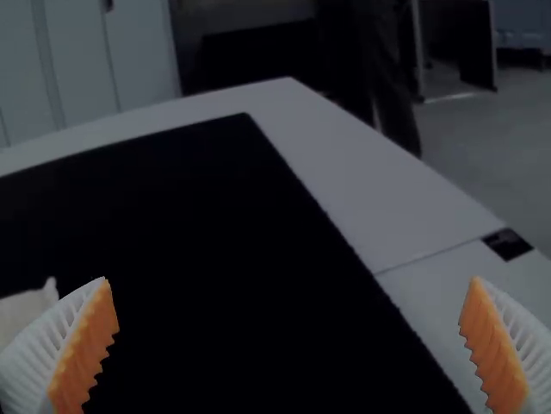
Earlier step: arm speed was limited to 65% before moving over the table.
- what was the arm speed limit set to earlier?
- The arm speed was limited to 65%.
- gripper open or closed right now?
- It's open, with the two fingers far apart at opposite sides of the view.
- What's the depth of the point at (537, 209) in this frame? Give it in m.
- The depth is 1.901 m.
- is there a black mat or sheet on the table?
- Yes, a large black mat or sheet covers much of the tabletop.
- Which is nearer in depth, the point at (49, 142) or the spot located at (26, 311)?
- Looks like the spot located at (26, 311).
- Looking at this photo, what's the depth of the point at (475, 253)? Give it in m.
- I'd say 0.471 m.
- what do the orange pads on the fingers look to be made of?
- They look like a soft rubber or flexible plastic.
- Between the point at (470, 167) and the point at (197, 21), what's closest to the camera?
- The point at (470, 167) is closest.
